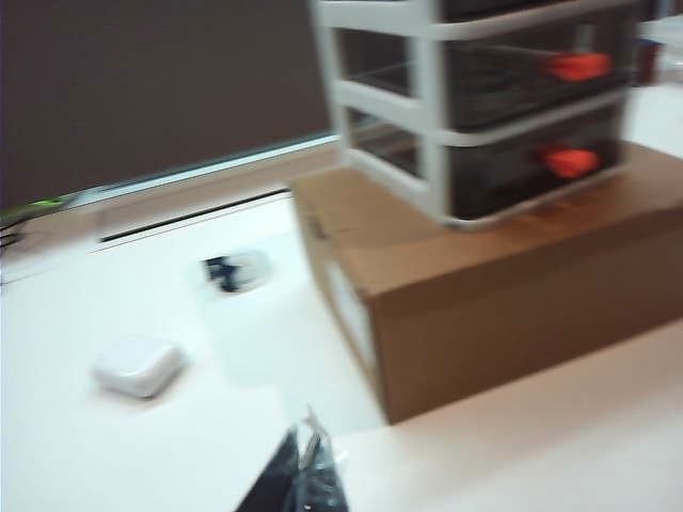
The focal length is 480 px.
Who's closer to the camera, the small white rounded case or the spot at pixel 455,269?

the spot at pixel 455,269

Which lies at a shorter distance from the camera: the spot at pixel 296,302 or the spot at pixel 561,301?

the spot at pixel 561,301

